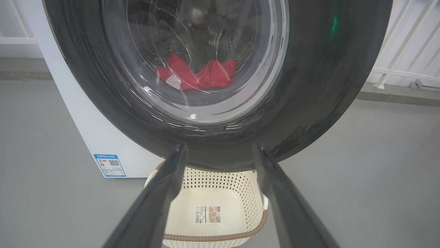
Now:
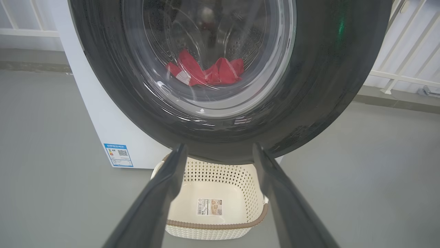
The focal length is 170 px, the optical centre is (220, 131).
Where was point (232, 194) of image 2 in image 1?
[230, 200]
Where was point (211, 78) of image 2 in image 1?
[203, 81]
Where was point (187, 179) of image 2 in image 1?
[183, 186]
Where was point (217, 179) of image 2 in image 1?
[214, 185]
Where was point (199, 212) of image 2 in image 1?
[197, 220]
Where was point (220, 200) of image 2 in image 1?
[218, 207]
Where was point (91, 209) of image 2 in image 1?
[83, 224]
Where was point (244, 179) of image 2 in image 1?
[242, 184]
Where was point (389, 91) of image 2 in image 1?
[382, 86]
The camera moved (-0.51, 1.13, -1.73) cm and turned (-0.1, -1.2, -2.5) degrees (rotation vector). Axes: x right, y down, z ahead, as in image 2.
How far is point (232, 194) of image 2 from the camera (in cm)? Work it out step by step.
Same point in image 1: (230, 200)
Lens distortion: small
Corrected for the turn = (230, 200) rotated by (0.1, 1.2, 2.5) degrees = (231, 200)
Shift in y = 200 - 194 = 6 px, too small to triangulate
Depth by eye: about 55.0 cm
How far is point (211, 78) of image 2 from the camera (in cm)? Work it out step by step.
Same point in image 1: (203, 81)
Lens distortion: small
Corrected for the turn = (203, 81) rotated by (0.1, 1.2, 2.5) degrees = (209, 80)
Shift in x = 209 - 211 = -2 px, too small to triangulate
Depth by eye: about 43.2 cm
